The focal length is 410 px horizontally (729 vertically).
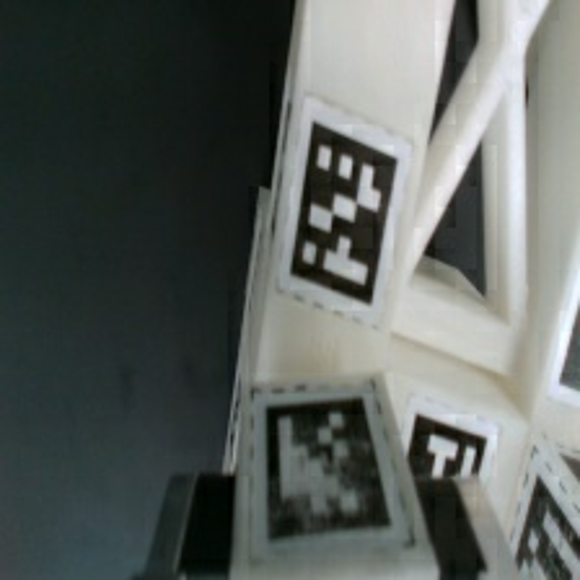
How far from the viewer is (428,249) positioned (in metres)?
0.201

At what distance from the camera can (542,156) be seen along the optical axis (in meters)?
0.126

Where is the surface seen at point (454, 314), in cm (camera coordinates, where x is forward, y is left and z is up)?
(12.2, -4.8, -0.5)

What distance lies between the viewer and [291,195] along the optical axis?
104 mm

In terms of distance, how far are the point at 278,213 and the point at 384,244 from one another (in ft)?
0.093

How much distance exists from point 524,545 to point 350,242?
0.071 metres

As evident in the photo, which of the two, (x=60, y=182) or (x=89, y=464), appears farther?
(x=89, y=464)

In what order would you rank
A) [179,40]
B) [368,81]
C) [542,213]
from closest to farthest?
[368,81], [542,213], [179,40]

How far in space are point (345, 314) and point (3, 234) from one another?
164 mm

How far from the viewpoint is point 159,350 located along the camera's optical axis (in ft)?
0.651

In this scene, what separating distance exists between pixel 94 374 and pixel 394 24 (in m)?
0.168

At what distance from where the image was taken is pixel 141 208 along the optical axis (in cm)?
18.4

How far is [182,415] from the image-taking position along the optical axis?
206 mm

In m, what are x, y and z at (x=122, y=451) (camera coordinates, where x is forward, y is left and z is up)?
(0.207, 0.086, -0.047)

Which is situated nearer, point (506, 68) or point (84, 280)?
point (506, 68)

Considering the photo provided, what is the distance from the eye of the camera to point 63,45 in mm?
171

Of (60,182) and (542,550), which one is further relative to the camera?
(60,182)

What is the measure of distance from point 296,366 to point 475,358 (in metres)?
0.056

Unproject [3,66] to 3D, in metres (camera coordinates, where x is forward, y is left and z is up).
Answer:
(0.171, 0.122, 0.052)

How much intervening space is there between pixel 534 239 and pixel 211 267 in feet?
0.430

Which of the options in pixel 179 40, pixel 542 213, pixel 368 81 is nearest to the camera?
pixel 368 81

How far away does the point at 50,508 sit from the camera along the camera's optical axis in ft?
0.689

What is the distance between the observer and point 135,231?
0.186 m
